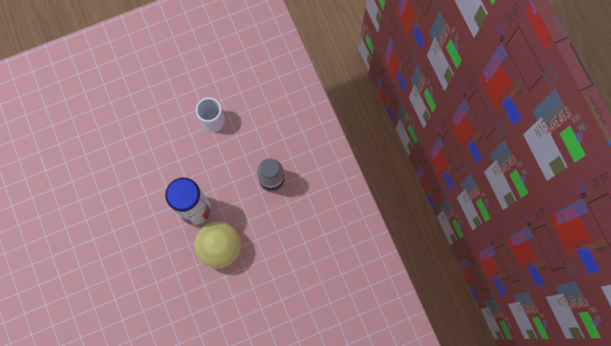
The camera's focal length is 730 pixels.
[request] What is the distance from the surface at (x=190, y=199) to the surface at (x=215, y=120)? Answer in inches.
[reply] ~7 inches
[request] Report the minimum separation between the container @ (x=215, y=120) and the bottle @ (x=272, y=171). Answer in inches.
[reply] ~4 inches
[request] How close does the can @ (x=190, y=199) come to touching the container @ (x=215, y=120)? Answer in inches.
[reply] ~4 inches
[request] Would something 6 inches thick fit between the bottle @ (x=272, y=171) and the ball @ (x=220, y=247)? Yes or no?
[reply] no
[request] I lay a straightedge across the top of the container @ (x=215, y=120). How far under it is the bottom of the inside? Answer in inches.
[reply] ~2 inches
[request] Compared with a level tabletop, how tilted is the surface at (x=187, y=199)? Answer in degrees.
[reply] ~0 degrees
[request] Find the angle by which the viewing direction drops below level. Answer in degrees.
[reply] ~77 degrees
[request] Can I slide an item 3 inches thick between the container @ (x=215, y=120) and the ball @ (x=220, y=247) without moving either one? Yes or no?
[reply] yes
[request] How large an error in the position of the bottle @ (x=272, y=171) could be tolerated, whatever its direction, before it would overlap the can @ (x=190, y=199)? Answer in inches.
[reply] ~4 inches
